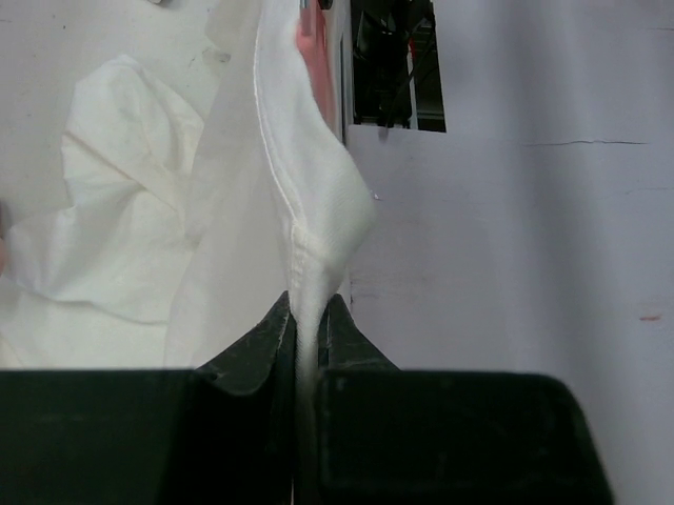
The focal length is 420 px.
- Compute the depth of the t-shirt at pixel x=301, y=189 in camera coordinates. Use centimeters. A rough figure will do.
- approximately 12 cm
- Need depth of the point at x=653, y=249 from the camera. Use centimeters. A rough figure will do.
- approximately 49 cm
- What depth would a depth sensor at the camera report for the point at x=578, y=341 in centimeters? A rough figure will do.
- approximately 44 cm
- If I'm looking through this camera, how far away is the point at x=502, y=172 in centimeters? A rough figure will do.
- approximately 50 cm
